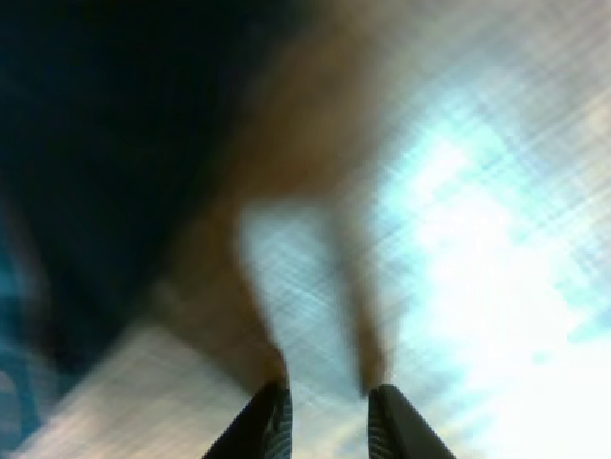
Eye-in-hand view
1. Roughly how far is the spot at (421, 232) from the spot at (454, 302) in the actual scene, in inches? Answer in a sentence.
Taking depth into account, the spot at (421, 232) and the spot at (454, 302) are 0.7 inches apart.
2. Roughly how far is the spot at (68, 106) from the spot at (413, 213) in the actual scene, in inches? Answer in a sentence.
Taking depth into account, the spot at (68, 106) and the spot at (413, 213) are 2.1 inches apart.
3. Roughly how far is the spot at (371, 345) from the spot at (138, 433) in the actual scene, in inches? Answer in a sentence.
Taking depth into account, the spot at (371, 345) and the spot at (138, 433) are 2.1 inches apart.
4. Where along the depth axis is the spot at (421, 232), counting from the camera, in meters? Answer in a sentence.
The spot at (421, 232) appears at a camera distance of 0.077 meters.
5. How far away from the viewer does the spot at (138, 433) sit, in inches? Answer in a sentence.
From where the picture was taken, the spot at (138, 433) is about 4.0 inches away.
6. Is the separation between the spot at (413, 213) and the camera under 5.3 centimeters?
No.
